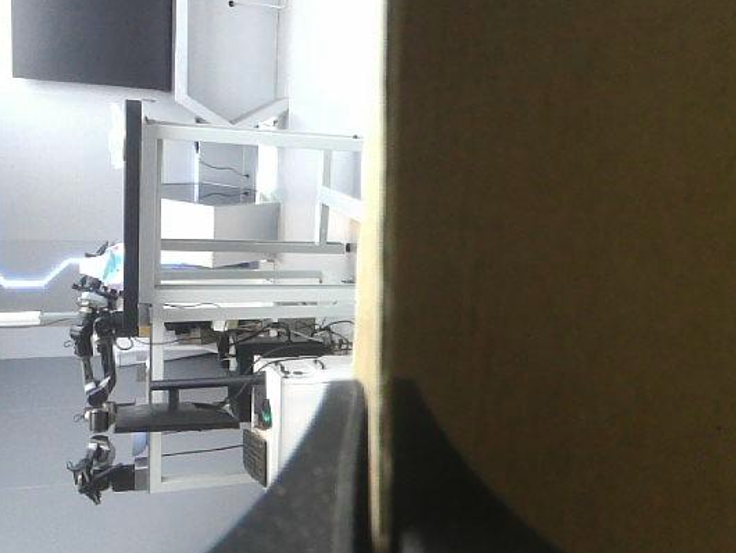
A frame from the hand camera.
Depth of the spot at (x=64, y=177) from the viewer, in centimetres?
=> Estimated at 482 cm.
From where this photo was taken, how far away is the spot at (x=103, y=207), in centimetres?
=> Somewhere near 490 cm.
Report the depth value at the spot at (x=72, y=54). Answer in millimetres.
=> Depth: 4810 mm.
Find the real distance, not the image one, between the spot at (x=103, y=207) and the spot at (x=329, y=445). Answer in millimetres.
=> About 5186 mm.
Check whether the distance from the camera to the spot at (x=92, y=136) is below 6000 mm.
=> Yes.
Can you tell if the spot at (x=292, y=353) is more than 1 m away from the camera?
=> Yes.
